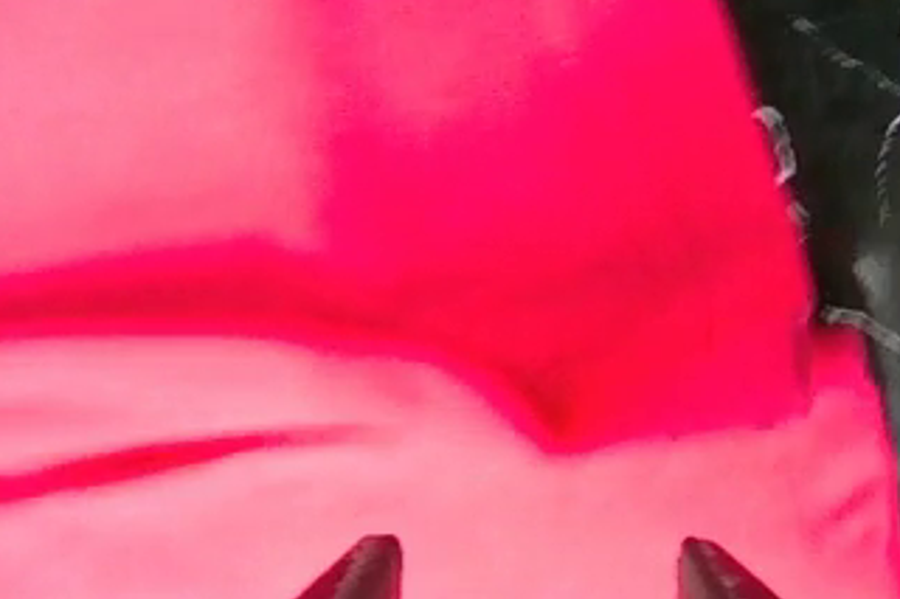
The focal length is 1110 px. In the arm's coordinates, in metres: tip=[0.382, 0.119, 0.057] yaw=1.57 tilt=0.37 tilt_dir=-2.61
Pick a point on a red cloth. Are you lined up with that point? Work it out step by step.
Red cloth: at (285, 195)
Where the gripper would land: (586, 401)
Gap right in the picture ≈ -0.047 m
Gap up in the picture ≈ 0.034 m
Picture right, in the arm's axes = (cos(yaw), sin(yaw)) = (cos(1.57), sin(1.57)) = (0.001, 1.000)
Picture up, in the arm's axes = (-sin(yaw), cos(yaw)) = (-1.000, 0.001)
Move = gap right × picture right + gap up × picture up = -0.047 × (0.001, 1.000) + 0.034 × (-1.000, 0.001) = (-0.034, -0.047) m
New position = tip + move = (0.382, 0.119) + (-0.034, -0.047) = (0.348, 0.072) m
Length of the move = √((-0.034)² + (-0.047)²) = 0.058 m
Lined up (within 0.02 m)? 0.058 ≥ 0.02, so no
